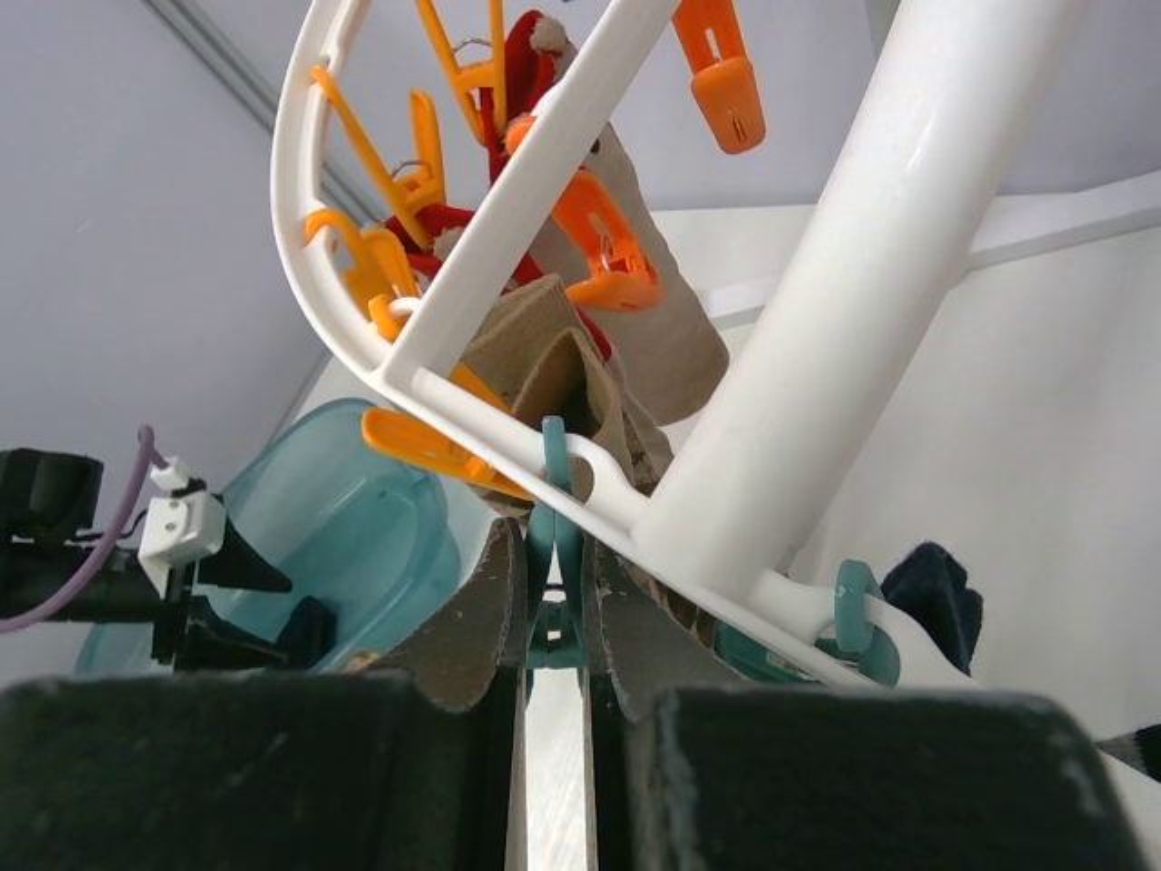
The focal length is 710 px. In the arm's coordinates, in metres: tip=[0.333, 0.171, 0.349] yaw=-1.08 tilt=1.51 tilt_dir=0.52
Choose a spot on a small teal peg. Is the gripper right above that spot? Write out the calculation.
Small teal peg: at (556, 441)
Spot straight below the gripper: (562, 537)
Offset right in the image ~ 0.010 m
Offset up in the image ~ 0.005 m
Image right, in the arm's axes = (cos(yaw), sin(yaw)) = (cos(-1.08), sin(-1.08)) = (0.471, -0.882)
Image up, in the arm's axes = (-sin(yaw), cos(yaw)) = (0.882, 0.471)
Move = offset right * image right + offset up * image up = 0.010 * (0.471, -0.882) + 0.005 * (0.882, 0.471) = (0.009, -0.006) m
Goal = tip + move = (0.333, 0.171) + (0.009, -0.006) = (0.342, 0.165) m
Length of the move = sqrt(0.009**2 + (-0.006)**2) = 0.011 m
Lined up (within 0.02 m)? 0.011 < 0.02, so yes
